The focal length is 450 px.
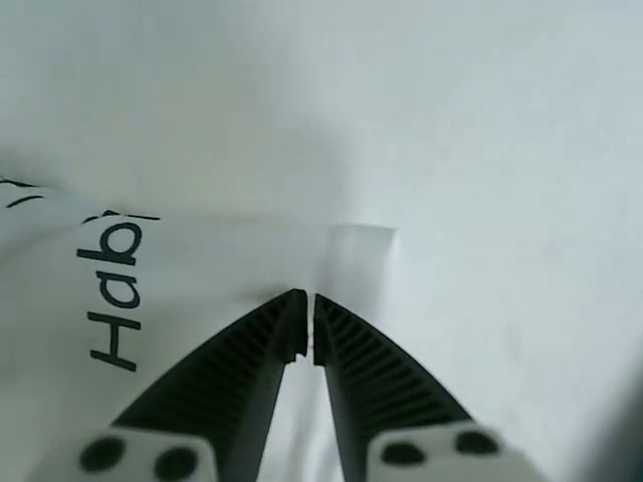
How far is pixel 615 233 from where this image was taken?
16.4 cm

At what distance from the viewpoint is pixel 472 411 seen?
175 millimetres

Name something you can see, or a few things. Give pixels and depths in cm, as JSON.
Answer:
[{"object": "small white label", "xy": [362, 256], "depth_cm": 16.4}]

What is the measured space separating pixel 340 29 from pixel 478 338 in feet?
0.395

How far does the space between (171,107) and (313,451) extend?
137 mm

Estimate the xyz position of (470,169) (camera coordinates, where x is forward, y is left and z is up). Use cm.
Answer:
(15.9, -4.9, 2.5)

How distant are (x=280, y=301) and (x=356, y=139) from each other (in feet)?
0.209

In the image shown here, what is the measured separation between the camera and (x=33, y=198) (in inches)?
6.05

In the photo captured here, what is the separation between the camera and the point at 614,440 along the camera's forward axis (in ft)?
0.581

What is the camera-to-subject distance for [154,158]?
15.7 cm

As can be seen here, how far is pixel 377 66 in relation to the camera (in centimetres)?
15.3

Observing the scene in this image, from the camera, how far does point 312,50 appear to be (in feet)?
0.498

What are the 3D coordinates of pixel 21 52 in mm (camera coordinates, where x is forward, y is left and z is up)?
(150, 103, 63)

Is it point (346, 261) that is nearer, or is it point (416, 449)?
point (416, 449)

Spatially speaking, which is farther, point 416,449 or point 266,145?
point 266,145

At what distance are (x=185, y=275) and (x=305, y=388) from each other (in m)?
0.062

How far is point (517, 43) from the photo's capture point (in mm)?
152
